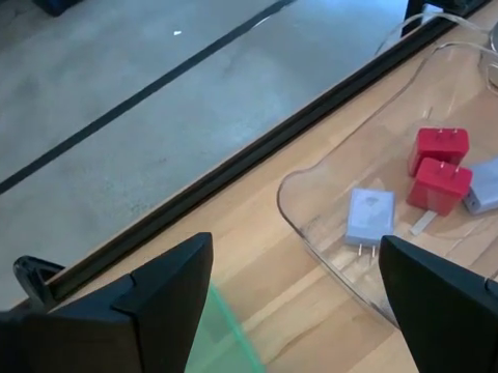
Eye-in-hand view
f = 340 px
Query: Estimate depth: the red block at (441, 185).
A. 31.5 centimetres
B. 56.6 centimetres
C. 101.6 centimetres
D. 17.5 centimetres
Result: A
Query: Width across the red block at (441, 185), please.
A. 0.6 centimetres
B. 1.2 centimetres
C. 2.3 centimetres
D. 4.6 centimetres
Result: D
